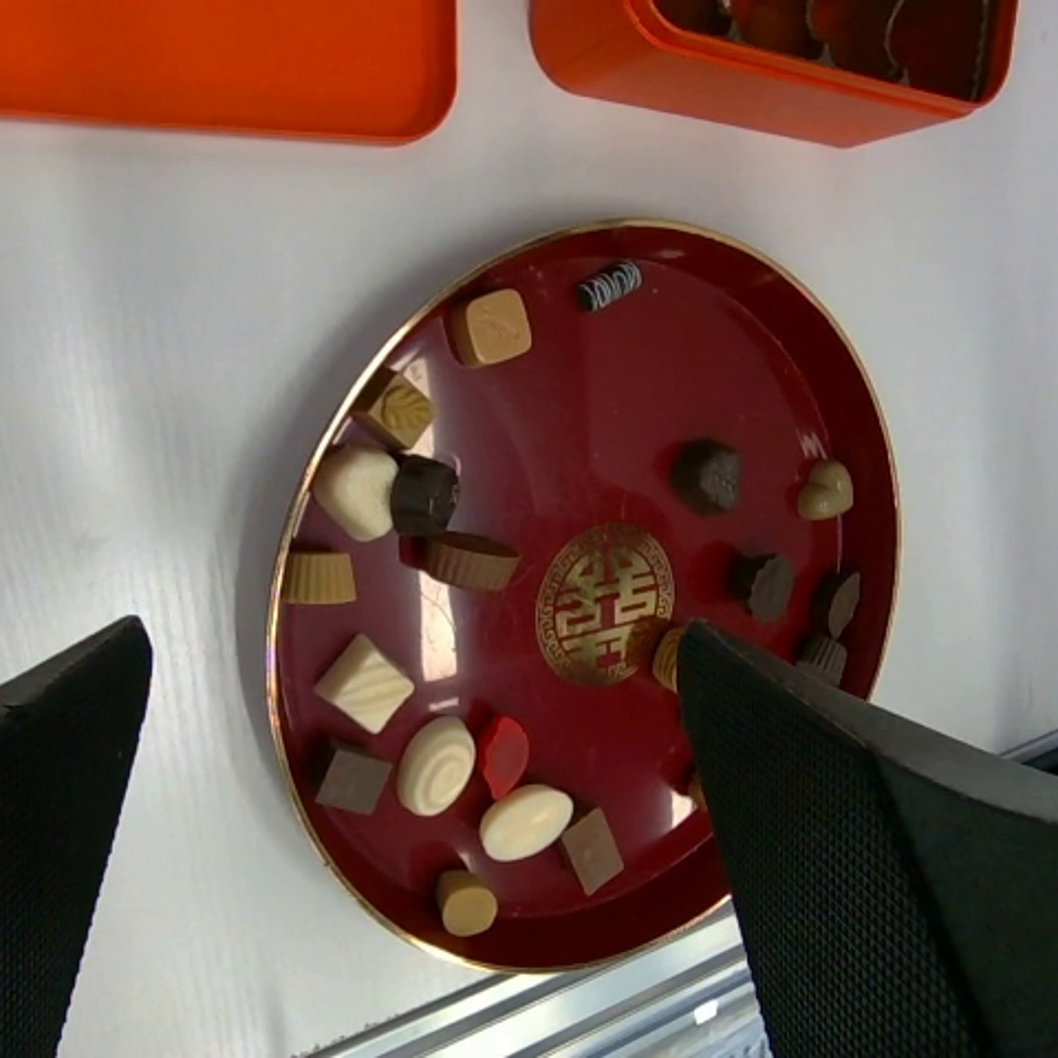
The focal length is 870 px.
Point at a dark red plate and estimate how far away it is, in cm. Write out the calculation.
Position in the image: (565, 435)
Opposite edges: (359, 898), (793, 281)
Apparent size = sqrt((793 - 359)^2 + (898 - 281)^2) = 754 px
Physical size ≈ 29.2 cm
Distance = focal length * physical size / apparent size = 870 * 29.2 / 754 = 33.7 cm
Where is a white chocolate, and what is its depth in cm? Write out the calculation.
Position in the image: (530, 816)
Opposite edges: (486, 848), (565, 796)
Apparent size = sqrt((565 - 486)^2 + (848 - 796)^2) = 95 px
Physical size ≈ 3.8 cm
Distance = focal length * physical size / apparent size = 870 * 3.8 / 95 = 34.8 cm
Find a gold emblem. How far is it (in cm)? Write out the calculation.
Position in the image: (609, 585)
Opposite edges: (569, 677), (639, 530)
Apparent size = sqrt((639 - 569)^2 + (677 - 530)^2) = 163 px
Physical size ≈ 6.8 cm
Distance = focal length * physical size / apparent size = 870 * 6.8 / 163 = 36.3 cm
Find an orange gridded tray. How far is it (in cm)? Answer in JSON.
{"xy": [358, 71], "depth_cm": 28.4}
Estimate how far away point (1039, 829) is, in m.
0.063
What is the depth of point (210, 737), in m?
0.302
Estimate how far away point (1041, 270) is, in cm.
45.6
